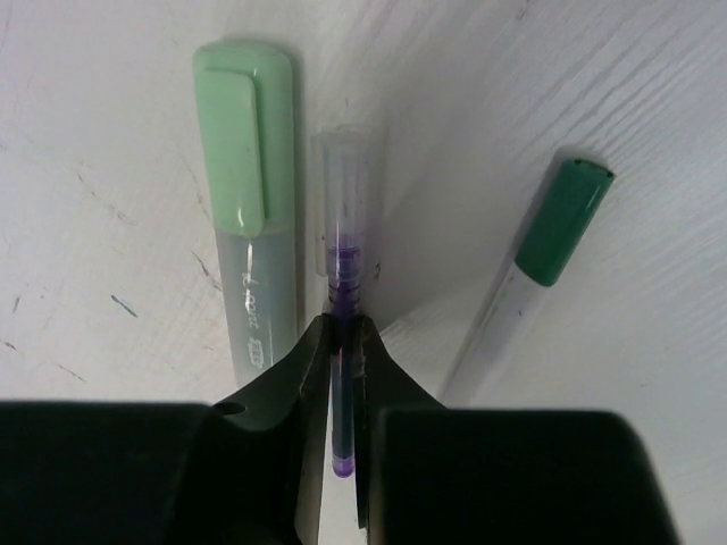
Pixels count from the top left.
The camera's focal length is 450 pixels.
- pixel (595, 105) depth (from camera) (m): 0.100
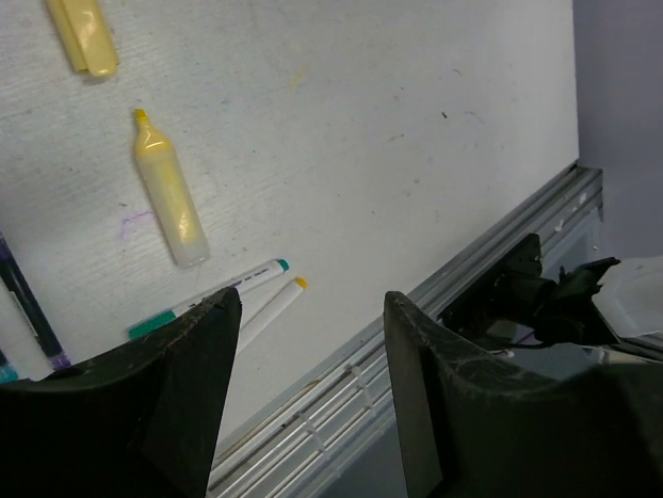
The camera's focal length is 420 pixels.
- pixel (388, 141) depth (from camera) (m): 0.381
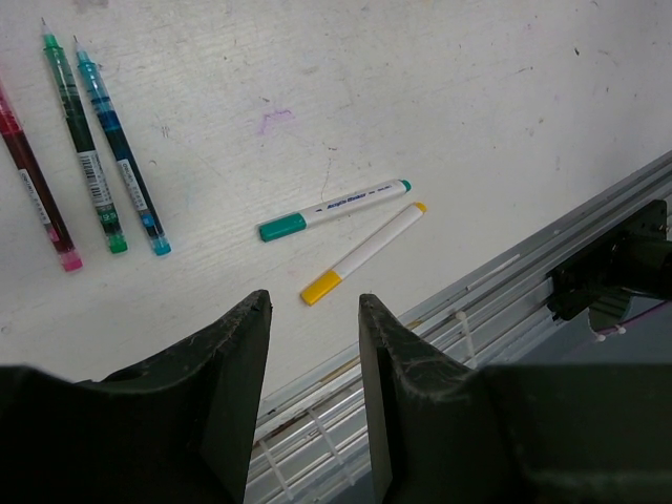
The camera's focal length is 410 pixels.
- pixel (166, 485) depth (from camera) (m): 0.065
